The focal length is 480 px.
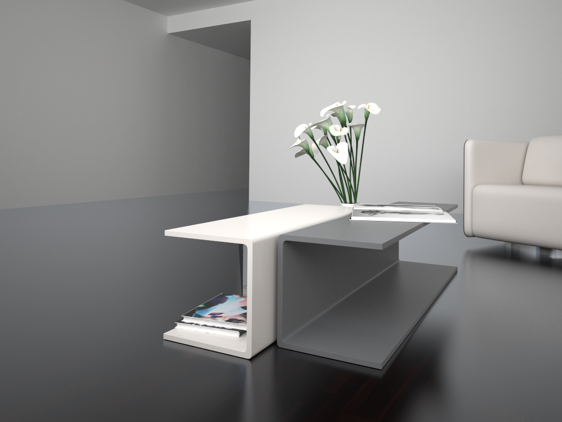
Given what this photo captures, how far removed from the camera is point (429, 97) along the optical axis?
4859 millimetres

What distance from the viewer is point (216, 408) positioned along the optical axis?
1076mm

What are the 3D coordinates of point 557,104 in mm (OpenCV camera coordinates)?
(2504, -955, 4299)

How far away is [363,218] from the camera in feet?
5.56

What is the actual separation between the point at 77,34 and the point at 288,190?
301 cm

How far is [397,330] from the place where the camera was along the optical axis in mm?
1497

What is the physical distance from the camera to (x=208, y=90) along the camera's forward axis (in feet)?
24.3

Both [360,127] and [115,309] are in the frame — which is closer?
[115,309]

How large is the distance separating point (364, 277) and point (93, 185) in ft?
14.9

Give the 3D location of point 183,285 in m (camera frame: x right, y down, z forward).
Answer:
(-0.40, 0.30, 2.05)

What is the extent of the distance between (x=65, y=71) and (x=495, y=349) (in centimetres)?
524

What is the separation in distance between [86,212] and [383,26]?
141 inches

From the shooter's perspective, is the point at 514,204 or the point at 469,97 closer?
the point at 514,204

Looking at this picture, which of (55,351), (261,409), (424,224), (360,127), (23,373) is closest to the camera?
(261,409)

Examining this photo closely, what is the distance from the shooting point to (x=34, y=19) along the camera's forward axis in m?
4.88

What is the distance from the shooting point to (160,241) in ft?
10.1

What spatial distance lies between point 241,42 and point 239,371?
6490 mm

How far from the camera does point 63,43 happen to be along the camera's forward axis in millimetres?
5192

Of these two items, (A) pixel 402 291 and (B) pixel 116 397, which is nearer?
(B) pixel 116 397

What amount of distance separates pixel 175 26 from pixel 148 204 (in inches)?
104

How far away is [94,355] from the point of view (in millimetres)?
1340

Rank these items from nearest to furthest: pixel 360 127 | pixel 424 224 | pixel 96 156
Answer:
1. pixel 424 224
2. pixel 360 127
3. pixel 96 156

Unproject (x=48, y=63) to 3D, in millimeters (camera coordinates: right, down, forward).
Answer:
(-2504, -1577, 5061)
